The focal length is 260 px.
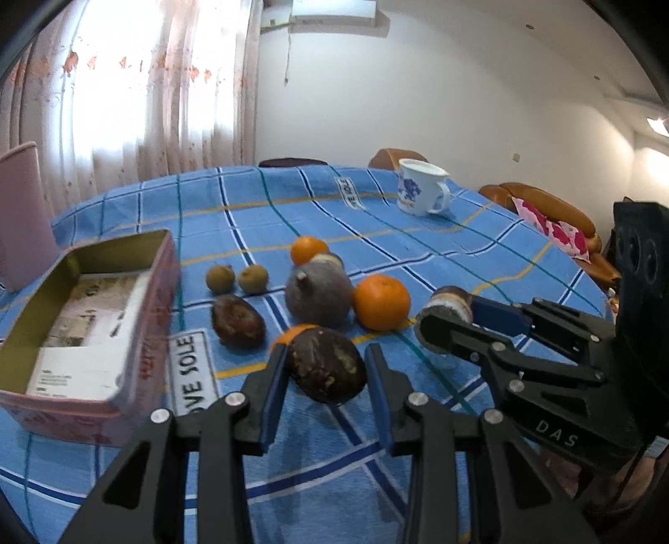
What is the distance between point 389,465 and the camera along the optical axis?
0.106 m

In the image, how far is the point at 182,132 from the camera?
1188 millimetres

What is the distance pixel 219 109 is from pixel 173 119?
667 millimetres

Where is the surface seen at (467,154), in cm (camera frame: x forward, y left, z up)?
(215.5, -149.0, 139.4)

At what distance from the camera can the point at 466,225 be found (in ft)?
1.385

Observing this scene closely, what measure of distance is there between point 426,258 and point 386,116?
7.979ft

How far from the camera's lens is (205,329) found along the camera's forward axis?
0.179 m

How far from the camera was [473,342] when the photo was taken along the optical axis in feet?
0.362

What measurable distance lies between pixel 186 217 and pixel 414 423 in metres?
0.410

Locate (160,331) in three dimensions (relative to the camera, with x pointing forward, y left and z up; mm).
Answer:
(152, 118, -32)

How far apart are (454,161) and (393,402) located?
284.9 centimetres

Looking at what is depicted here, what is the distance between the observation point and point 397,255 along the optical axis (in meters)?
0.298

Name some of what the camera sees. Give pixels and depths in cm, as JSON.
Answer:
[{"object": "white mug", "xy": [420, 192], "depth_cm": 43.5}, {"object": "big grey-purple beet", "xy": [318, 293], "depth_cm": 17.0}, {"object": "open pink tin box", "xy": [137, 334], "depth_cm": 11.2}, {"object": "dark brown wrinkled fruit", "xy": [328, 364], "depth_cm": 9.9}]

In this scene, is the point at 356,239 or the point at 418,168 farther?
the point at 418,168

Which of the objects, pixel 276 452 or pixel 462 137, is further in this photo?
pixel 462 137

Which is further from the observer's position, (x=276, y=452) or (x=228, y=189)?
(x=228, y=189)

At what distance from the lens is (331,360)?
0.101m

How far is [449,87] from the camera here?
178.1cm
